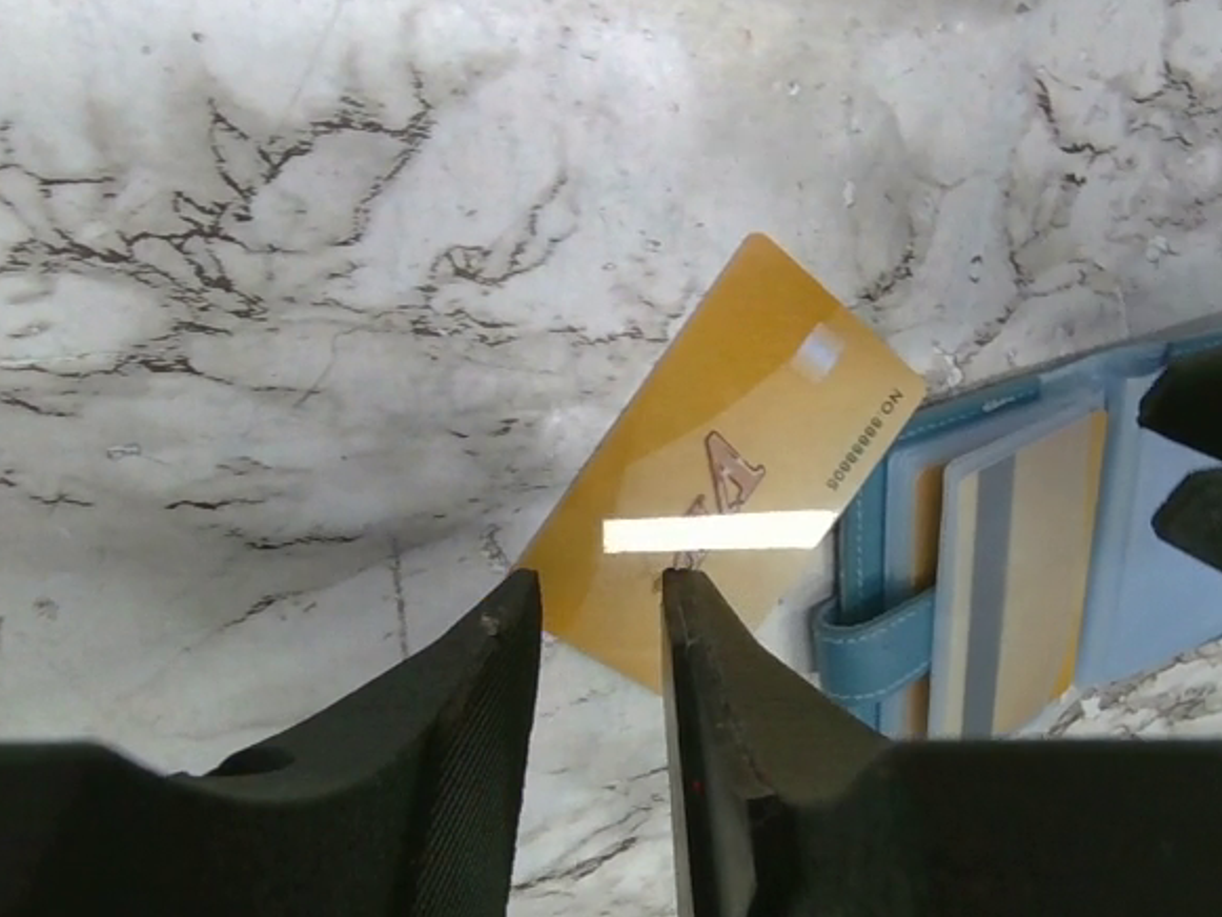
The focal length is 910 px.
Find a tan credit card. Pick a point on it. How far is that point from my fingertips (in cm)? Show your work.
Where the fingertips would meet: at (601, 588), depth: about 14.9 cm
Tan credit card: at (770, 409), depth: about 18.1 cm
Forward = object depth - fingertip depth = 18.1 - 14.9 = 3.2 cm
Right of the fingertips: about 3.2 cm
Down from the fingertips: about -3.1 cm
Distance = sqrt(forward^2 + right^2 + down^2) = sqrt(3.2^2 + 3.2^2 + (-3.1)^2) = 5.5 cm
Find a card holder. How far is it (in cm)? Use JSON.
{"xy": [1159, 604], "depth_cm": 25.6}
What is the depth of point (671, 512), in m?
0.180
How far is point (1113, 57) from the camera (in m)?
0.194
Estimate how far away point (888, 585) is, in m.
0.207
